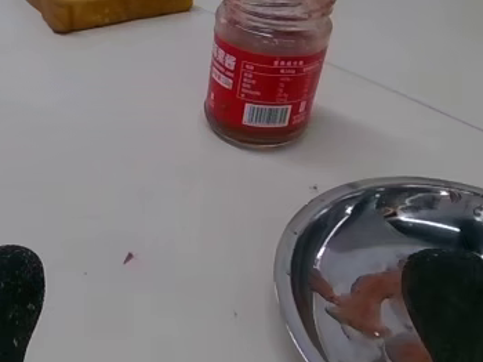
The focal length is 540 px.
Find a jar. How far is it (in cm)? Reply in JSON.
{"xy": [269, 53], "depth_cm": 26.1}
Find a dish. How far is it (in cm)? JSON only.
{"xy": [301, 311], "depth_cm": 19.0}
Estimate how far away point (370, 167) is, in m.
0.288
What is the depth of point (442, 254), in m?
0.094
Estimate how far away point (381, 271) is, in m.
0.223
